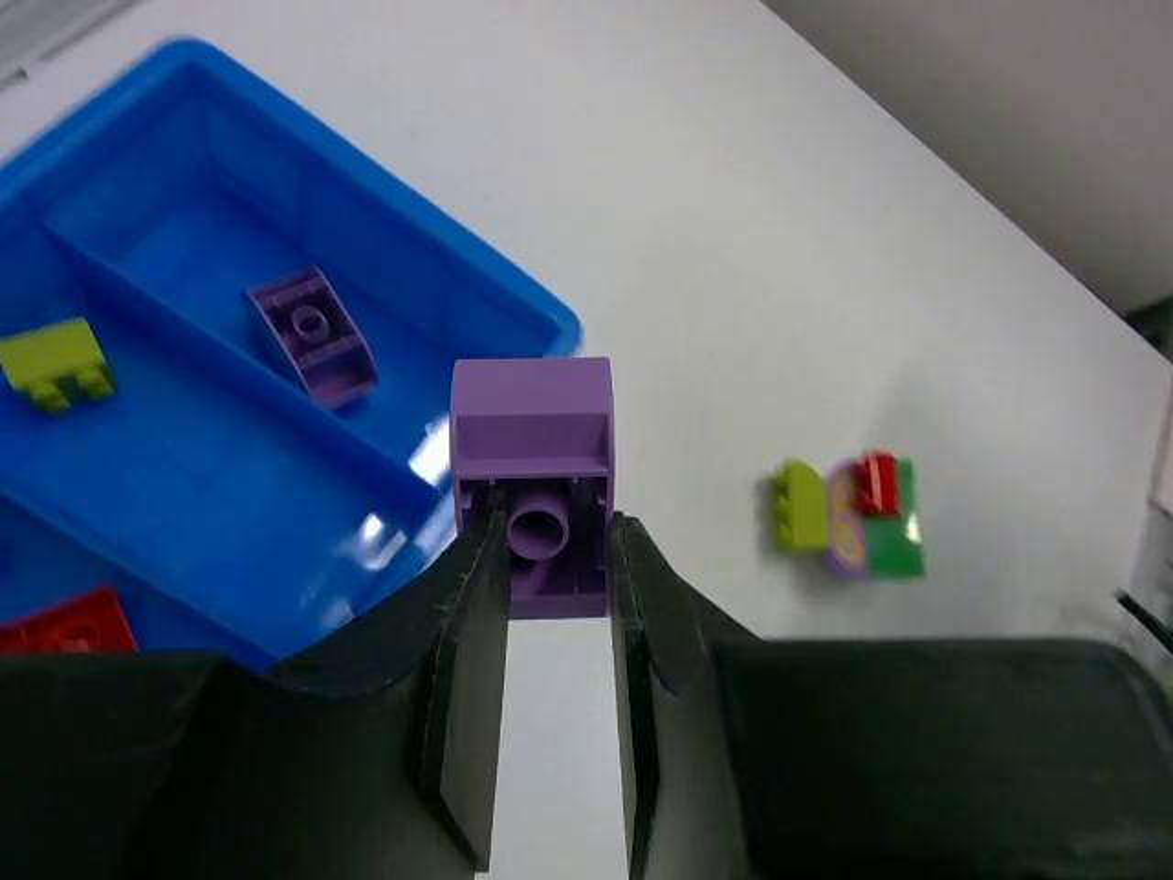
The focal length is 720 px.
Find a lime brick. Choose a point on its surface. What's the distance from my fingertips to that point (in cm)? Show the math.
Where the fingertips would meet: at (560, 530), depth ≈ 14.9 cm
Lime brick: at (54, 360), depth ≈ 27.1 cm
Ahead = object depth − fingertip depth = 27.1 − 14.9 = 12.2 cm
Right of the fingertips ≈ -19.9 cm
Down from the fingertips ≈ -4.9 cm
Distance = √(ahead² + right² + down²) = √(12.2² + (-19.9)² + (-4.9)²) = 23.9 cm
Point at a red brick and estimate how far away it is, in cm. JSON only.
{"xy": [68, 626], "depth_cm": 26.2}
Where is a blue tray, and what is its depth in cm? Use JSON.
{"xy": [204, 497], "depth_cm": 30.4}
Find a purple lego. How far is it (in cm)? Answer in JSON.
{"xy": [534, 461], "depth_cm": 14.1}
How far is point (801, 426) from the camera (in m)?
0.431
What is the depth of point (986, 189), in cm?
60.1
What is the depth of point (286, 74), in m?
0.373
